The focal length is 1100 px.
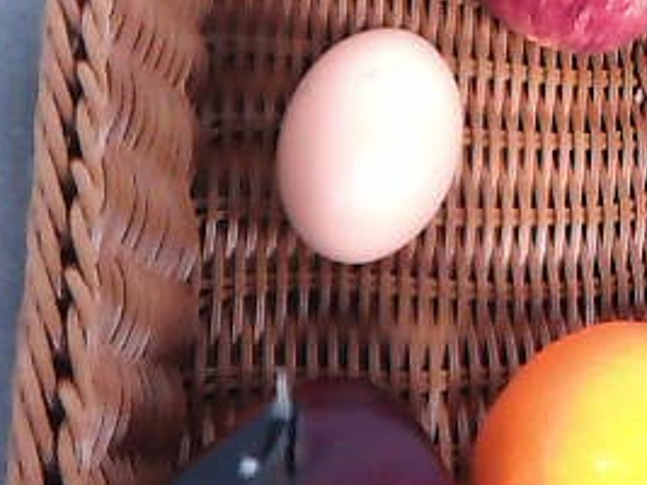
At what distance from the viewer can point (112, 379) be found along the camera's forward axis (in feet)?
0.743

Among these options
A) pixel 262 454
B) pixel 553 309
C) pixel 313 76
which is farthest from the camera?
pixel 553 309

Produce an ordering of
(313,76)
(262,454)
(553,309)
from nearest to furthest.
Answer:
(262,454) < (313,76) < (553,309)

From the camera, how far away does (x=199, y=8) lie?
0.297 meters

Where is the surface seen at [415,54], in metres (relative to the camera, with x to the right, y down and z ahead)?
(0.022, -0.046, 0.268)

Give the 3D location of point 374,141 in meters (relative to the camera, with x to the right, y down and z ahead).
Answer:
(0.012, -0.023, 0.257)

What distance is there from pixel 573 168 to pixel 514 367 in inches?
2.42

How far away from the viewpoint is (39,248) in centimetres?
22.2

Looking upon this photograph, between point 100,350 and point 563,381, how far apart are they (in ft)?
0.316

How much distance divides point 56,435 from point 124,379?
0.074 feet

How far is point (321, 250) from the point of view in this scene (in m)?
0.268

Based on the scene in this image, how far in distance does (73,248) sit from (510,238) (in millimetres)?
126

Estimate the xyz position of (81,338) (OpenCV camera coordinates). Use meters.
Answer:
(-0.044, 0.018, 0.218)

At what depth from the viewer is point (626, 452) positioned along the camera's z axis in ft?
0.747

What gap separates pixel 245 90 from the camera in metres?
0.297

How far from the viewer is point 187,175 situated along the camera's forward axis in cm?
28.2

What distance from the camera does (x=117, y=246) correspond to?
234mm

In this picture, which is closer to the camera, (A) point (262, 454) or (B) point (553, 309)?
(A) point (262, 454)

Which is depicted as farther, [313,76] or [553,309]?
[553,309]

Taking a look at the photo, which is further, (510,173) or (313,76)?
(510,173)

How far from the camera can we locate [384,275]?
0.292m
